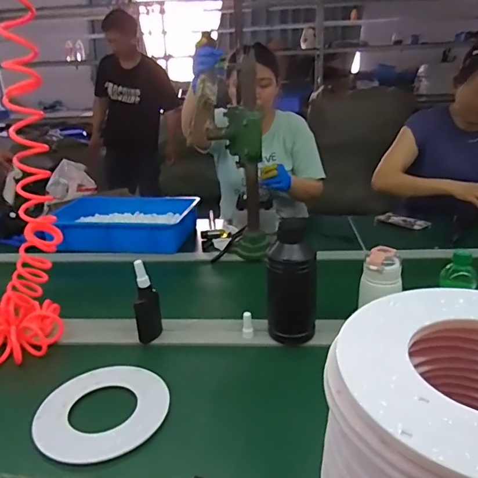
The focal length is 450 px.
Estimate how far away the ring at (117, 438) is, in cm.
66.9
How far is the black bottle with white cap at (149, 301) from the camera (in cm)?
81.9
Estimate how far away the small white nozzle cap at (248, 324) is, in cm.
82.6
